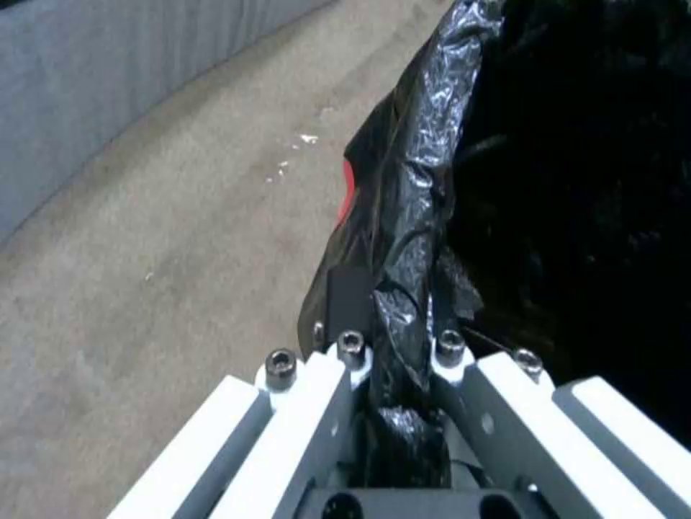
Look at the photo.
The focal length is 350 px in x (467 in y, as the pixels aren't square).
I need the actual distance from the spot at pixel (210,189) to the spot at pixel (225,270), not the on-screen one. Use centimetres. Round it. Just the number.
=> 11
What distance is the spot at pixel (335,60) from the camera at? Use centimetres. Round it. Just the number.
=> 75
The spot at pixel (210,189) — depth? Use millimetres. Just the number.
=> 526
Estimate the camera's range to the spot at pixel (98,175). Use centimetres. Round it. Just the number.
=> 50
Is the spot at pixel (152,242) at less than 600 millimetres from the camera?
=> Yep.
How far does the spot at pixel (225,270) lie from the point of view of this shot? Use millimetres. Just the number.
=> 483
